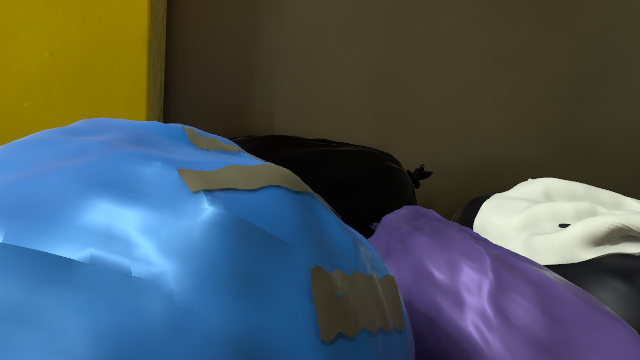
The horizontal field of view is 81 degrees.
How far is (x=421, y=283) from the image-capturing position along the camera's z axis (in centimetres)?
42.2

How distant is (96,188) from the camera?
0.19m

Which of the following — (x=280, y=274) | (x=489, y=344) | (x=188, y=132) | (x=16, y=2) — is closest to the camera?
(x=280, y=274)

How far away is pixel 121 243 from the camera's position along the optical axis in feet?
0.56

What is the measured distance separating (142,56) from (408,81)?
1.572 ft

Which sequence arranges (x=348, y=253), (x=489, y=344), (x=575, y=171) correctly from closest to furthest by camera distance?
1. (x=348, y=253)
2. (x=489, y=344)
3. (x=575, y=171)

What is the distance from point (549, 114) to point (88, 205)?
0.93 m

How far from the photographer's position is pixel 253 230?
19.0 cm

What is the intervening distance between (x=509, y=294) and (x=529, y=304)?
0.02m

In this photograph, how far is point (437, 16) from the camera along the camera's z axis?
71.3cm

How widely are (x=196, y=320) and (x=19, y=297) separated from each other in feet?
0.23

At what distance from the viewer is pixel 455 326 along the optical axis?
37.2 cm

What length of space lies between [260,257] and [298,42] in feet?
1.81

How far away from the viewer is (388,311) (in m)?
0.26

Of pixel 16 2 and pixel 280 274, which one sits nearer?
pixel 280 274

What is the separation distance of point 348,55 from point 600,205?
0.50 m

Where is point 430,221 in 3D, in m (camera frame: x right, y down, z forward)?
(0.144, 0.054, 0.489)

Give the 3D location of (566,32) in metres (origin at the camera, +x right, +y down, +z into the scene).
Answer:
(0.523, -0.313, 0.796)

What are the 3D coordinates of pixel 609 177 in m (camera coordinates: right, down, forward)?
(0.735, -0.006, 0.952)

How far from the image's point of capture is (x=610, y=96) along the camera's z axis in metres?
0.88

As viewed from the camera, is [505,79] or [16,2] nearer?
[16,2]

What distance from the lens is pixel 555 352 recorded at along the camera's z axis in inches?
12.91

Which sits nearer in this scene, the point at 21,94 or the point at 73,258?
the point at 73,258
